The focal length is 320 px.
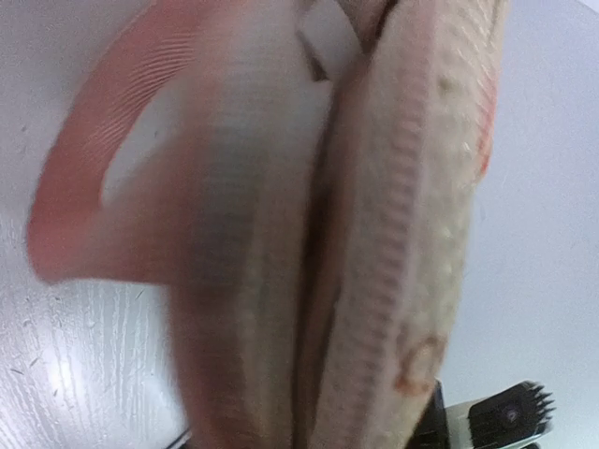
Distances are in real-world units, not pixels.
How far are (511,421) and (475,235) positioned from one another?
46.4cm

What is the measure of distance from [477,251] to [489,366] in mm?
275

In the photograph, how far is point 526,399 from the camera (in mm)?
127

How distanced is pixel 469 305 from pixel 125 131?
2.173 ft

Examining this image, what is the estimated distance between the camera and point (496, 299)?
53.1 centimetres

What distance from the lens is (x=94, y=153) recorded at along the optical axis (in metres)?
0.063

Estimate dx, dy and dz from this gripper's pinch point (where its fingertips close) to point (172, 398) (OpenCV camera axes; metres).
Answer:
(-0.082, 0.072, 0.096)

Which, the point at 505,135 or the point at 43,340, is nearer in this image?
the point at 43,340

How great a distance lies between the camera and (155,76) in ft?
0.211

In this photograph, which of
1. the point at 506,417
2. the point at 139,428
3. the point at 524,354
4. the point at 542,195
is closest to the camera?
the point at 506,417

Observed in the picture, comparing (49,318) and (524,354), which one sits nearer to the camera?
(49,318)

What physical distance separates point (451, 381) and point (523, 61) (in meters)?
0.681

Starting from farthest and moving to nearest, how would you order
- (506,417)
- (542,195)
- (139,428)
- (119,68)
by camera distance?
1. (542,195)
2. (139,428)
3. (506,417)
4. (119,68)

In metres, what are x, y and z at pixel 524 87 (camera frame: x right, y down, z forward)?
(0.411, -0.233, 0.427)

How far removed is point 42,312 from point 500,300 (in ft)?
2.232

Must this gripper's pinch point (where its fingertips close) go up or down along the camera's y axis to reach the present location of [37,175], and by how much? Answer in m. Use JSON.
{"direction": "up", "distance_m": 0.062}

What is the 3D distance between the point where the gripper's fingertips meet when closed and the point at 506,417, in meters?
0.147

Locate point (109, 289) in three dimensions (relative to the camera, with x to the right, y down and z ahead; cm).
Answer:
(-5.7, 2.2, 8.8)

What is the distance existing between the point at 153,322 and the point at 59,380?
0.048 meters

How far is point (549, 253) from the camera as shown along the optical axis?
46.3 centimetres

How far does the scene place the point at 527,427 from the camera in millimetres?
118

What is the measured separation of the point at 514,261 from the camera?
0.502 m

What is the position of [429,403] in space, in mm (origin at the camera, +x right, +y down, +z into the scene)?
(97, 130, 185)

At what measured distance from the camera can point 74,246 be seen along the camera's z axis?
0.066 m

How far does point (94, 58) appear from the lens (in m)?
0.048

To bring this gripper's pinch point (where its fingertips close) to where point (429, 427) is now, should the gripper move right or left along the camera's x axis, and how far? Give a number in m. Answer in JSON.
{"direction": "right", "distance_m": 0.093}

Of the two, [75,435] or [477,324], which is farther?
[477,324]
